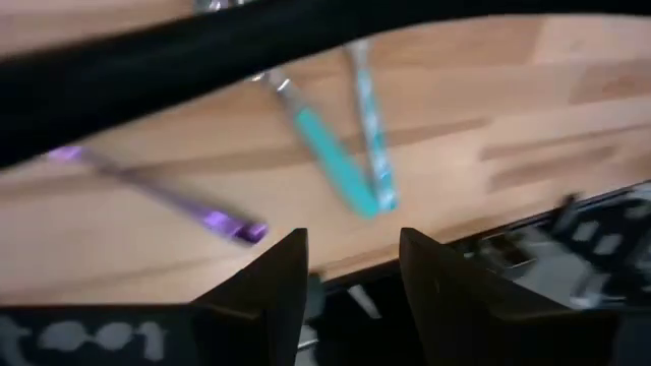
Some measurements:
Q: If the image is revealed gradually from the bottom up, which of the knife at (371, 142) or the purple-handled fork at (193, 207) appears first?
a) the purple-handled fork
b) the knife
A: a)
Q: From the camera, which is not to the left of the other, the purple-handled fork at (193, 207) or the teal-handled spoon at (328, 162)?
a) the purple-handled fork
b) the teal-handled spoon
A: b)
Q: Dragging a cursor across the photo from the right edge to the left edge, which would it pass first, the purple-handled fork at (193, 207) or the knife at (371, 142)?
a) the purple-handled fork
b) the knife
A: b)
